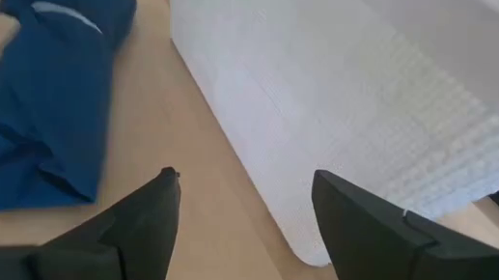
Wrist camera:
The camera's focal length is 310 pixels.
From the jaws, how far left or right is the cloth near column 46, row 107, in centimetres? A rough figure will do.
Close to 13 cm left.
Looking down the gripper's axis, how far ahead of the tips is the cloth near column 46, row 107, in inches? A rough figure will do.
Roughly 4 in ahead of the tips.
